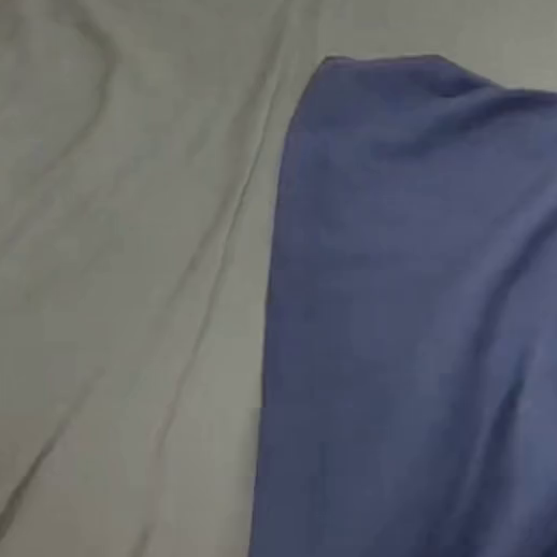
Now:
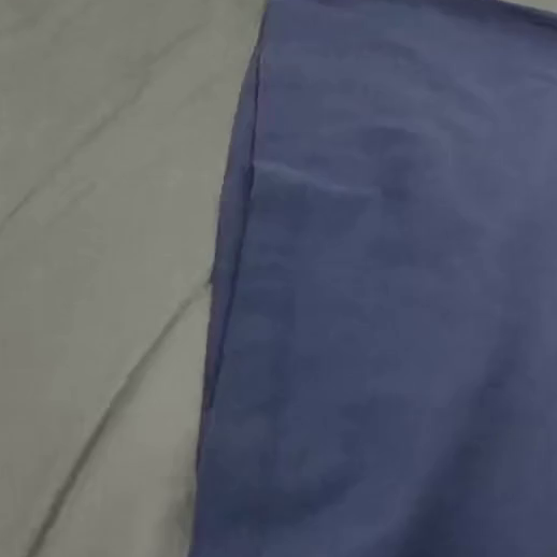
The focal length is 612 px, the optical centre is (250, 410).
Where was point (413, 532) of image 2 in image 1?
out of view
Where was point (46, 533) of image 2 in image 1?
out of view
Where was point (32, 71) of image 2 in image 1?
out of view
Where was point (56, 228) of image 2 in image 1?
out of view
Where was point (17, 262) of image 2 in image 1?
out of view
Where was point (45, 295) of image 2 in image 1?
out of view
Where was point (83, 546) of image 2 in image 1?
out of view
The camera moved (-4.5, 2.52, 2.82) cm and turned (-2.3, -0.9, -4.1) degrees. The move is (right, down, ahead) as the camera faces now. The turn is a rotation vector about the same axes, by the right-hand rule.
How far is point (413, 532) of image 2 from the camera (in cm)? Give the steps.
Same point in image 1: out of view, so can't triangulate
Depth: about 15.6 cm
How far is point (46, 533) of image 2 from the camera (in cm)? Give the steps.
Same point in image 1: out of view, so can't triangulate
Depth: about 15.7 cm
